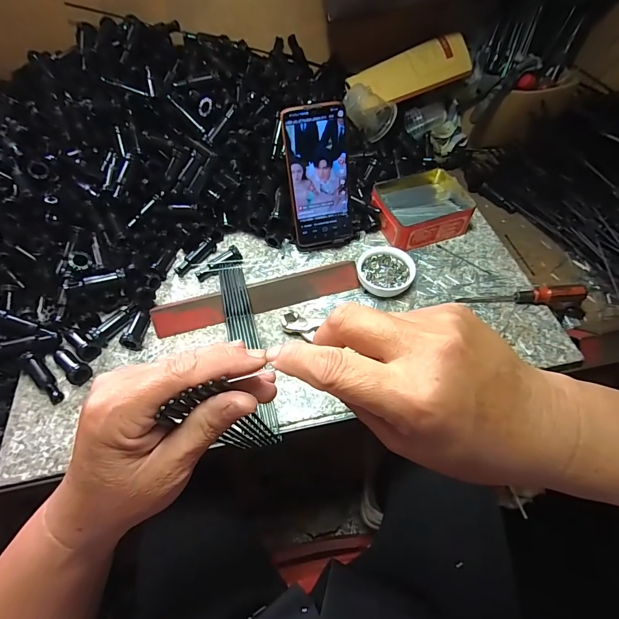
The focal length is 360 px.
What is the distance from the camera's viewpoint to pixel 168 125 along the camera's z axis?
530mm

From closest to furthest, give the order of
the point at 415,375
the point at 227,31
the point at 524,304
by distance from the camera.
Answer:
the point at 415,375
the point at 524,304
the point at 227,31

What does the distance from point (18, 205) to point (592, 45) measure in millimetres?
961

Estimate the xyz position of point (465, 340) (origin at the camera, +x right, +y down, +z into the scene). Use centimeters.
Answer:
(6.5, 1.3, 14.9)

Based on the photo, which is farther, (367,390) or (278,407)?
(278,407)

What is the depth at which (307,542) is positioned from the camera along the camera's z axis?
3.101ft

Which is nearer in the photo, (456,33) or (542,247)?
(542,247)

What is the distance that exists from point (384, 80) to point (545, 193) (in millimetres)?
327

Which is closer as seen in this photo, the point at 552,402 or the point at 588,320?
the point at 552,402

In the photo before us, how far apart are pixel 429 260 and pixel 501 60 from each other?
392mm

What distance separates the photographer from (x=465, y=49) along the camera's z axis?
2.044 ft

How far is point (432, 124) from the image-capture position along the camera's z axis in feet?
2.179

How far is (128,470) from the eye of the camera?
6.62 inches

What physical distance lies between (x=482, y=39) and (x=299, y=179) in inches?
17.50

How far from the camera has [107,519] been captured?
0.176 metres

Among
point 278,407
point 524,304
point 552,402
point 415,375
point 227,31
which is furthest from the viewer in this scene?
point 227,31

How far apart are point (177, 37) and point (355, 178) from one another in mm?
377

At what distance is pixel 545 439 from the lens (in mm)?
155

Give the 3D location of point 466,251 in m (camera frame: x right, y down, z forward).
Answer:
(0.226, -0.084, 0.518)

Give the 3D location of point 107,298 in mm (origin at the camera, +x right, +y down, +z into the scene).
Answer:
(-247, -13, 441)

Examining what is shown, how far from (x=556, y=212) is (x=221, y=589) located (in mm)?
675

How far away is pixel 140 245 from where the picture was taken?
50.4 cm

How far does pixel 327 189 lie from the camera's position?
0.468 metres
